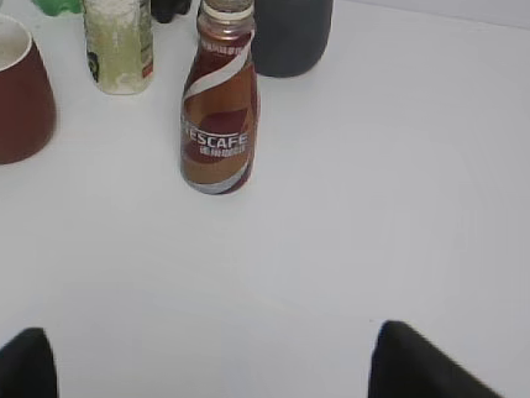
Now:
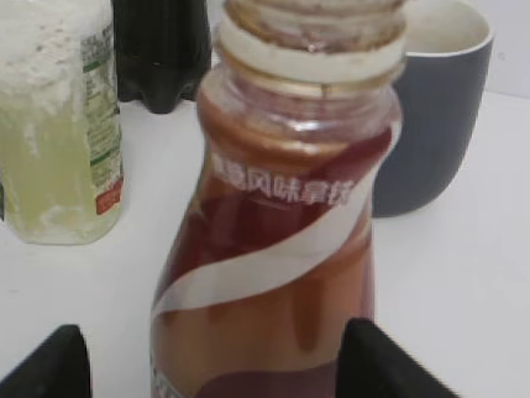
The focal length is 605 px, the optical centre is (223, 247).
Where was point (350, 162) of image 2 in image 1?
[240, 41]
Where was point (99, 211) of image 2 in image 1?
[143, 76]
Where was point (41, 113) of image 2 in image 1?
[120, 27]
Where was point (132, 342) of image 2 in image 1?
[166, 135]
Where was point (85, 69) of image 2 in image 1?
[140, 6]
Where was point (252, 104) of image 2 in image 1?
[213, 26]
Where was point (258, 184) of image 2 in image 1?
[215, 49]
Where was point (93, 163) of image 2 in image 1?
[141, 51]
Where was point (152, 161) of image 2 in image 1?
[163, 51]
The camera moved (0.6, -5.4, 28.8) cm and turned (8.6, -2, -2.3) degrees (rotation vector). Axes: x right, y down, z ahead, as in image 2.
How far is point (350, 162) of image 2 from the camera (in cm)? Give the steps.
Match in image 1: (240, 41)
Lens distortion: small
Without the rotation = (240, 41) rotated by (-8.6, 2, 2.3) degrees = (266, 139)
Shift in x = 266 - 350 = -84 px
Pixels from centre = 266 - 223 = 43 px
Depth = (focal length · move right - pixels from centre · move ahead) / shift = (605 · 0.6 - 43 · 28.8) / (-84) = (363 - 1238.4) / (-84) = -875.4 / (-84) = 10.4 cm
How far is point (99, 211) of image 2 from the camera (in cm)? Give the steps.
Match in image 1: (143, 76)
Lens distortion: small
Without the rotation = (143, 76) rotated by (-8.6, 2, 2.3) degrees = (171, 169)
Shift in x = 171 - 99 = 72 px
Pixels from centre = 171 - 223 = -52 px
Depth = (focal length · move right - pixels from centre · move ahead) / shift = (605 · 0.6 - (-52) · 28.8) / 72 = (363 - (-1497.6)) / 72 = 1860.6 / 72 = 25.8 cm
